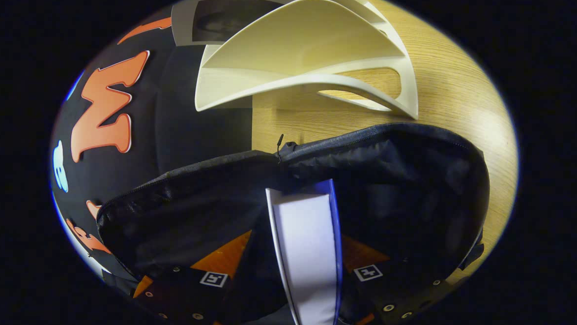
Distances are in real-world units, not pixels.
The direct distance between the spot at pixel (x=171, y=96) and the spot at pixel (x=387, y=264) works out to 0.539 meters.
Comparing how far the spot at pixel (x=227, y=95) and the spot at pixel (x=346, y=74) are from the camera, the nearer is the spot at pixel (x=346, y=74).
Looking through the camera, the spot at pixel (x=389, y=90) is about 0.130 meters away.
The estimated depth of the spot at pixel (x=248, y=146) from the camera is 0.533 meters.
The estimated distance from the spot at pixel (x=389, y=90) to the spot at pixel (x=224, y=127) is 0.451 meters.
The distance between the lens and the spot at pixel (x=387, y=264) is 0.056 meters.
The depth of the spot at pixel (x=224, y=127) is 0.455 meters.
